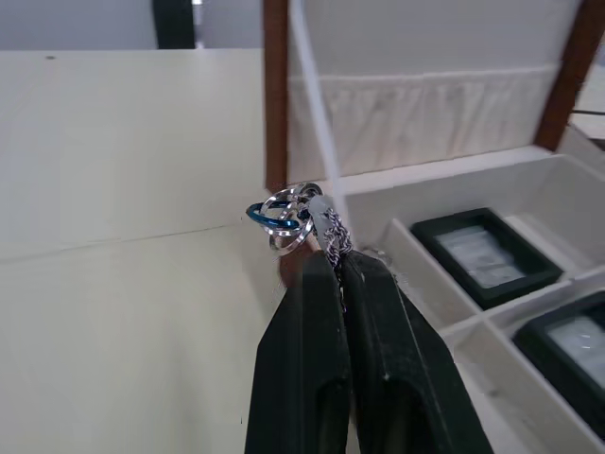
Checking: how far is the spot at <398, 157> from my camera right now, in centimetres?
That's 23.2 centimetres.

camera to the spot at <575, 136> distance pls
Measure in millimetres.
The depth is 266 millimetres.

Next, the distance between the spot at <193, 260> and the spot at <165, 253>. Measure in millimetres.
19 millimetres

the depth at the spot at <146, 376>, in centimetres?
The depth is 17.9 centimetres.

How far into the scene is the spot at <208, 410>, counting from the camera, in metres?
Somewhere near 0.170 metres.

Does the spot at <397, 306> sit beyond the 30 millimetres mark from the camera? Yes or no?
Yes

